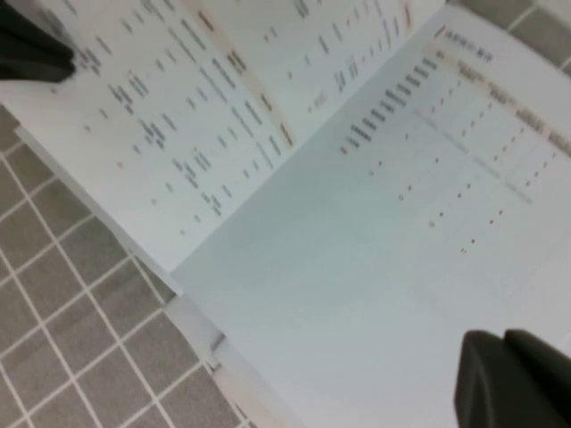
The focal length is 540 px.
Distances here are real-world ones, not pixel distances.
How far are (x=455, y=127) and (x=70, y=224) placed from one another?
28.1 cm

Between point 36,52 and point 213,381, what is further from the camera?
point 213,381

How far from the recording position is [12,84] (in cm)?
30.6

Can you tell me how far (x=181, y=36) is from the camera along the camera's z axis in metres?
0.33

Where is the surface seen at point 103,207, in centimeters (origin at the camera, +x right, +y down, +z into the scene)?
(-11.4, -1.2, 34.5)

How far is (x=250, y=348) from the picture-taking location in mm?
348

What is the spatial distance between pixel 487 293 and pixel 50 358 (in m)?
0.29

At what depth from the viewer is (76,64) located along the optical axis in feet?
1.03

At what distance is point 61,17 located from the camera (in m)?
0.30

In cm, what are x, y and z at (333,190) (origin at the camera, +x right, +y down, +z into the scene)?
(3.4, -2.5, 37.1)

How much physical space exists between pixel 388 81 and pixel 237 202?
0.460 feet

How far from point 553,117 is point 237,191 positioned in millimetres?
220

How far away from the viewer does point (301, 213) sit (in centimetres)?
37.0

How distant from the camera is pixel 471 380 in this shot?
0.356 ft

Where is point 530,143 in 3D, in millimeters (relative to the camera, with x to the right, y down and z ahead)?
(165, -56, 364)

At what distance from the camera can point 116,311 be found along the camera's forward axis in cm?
37.1

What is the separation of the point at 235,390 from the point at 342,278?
99mm

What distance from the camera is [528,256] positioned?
34.3 cm

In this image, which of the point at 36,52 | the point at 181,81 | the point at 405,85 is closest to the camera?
the point at 36,52

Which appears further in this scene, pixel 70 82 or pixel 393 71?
pixel 393 71

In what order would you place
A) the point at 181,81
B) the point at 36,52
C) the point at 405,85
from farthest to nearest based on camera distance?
the point at 405,85 > the point at 181,81 > the point at 36,52

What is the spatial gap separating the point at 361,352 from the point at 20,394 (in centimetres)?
22.7

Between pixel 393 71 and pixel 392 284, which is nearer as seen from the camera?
pixel 392 284
